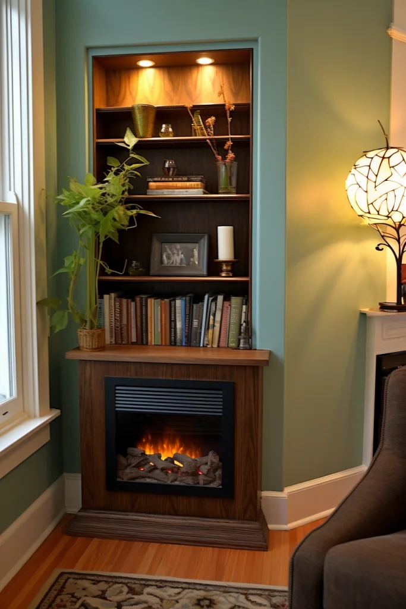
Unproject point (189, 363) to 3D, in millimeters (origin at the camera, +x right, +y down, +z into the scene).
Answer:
(-63, 271, 2648)

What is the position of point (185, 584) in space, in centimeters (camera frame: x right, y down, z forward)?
(-7, 112, 232)

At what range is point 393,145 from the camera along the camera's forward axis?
9.55 ft

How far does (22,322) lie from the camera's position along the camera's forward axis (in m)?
2.59

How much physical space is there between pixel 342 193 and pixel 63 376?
1654 millimetres

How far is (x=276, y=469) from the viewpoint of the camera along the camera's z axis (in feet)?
9.21

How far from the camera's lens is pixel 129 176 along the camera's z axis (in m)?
2.66

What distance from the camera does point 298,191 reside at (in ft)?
9.02

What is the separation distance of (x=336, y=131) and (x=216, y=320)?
1090 millimetres

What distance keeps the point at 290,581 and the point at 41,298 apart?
65.0 inches

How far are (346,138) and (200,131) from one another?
72cm

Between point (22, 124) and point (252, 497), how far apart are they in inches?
77.2

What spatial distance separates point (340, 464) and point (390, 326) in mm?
756

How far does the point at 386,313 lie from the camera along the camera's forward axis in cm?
281

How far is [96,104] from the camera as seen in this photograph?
9.41ft

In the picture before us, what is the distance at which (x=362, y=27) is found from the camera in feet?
9.19

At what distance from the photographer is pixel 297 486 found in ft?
9.35

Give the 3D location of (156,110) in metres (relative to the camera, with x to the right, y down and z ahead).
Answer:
(-0.23, -0.96, 2.87)
